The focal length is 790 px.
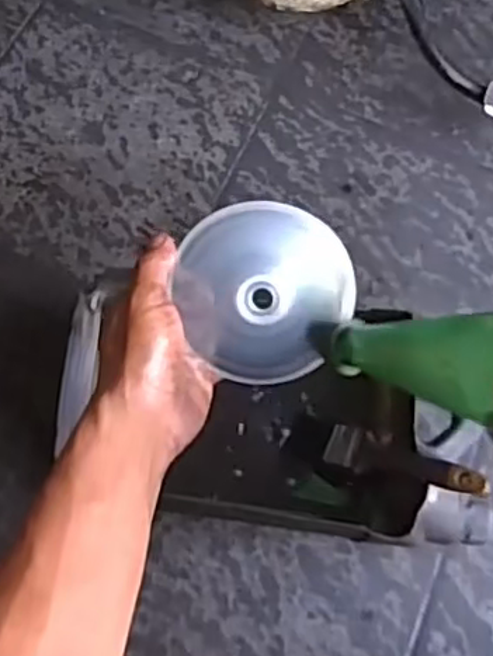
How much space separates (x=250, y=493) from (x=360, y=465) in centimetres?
10.3

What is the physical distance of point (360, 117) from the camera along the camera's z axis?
2.703 ft

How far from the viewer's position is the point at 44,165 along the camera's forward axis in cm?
78.9

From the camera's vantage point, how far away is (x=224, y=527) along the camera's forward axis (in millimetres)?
711

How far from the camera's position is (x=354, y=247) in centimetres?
78.6

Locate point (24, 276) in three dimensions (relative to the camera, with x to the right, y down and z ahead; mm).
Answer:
(-216, -50, 756)

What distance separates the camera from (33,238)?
767mm

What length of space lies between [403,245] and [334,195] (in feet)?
0.262

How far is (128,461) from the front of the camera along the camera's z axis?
45.6cm

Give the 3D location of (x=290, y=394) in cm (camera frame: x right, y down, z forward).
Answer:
(3.5, 5.2, 73.6)

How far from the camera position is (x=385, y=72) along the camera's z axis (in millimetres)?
840

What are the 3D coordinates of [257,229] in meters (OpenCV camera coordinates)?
(0.007, -0.066, 0.526)

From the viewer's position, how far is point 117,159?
0.796 m

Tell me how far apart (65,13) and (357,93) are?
0.342 meters

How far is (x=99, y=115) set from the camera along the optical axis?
2.648 feet
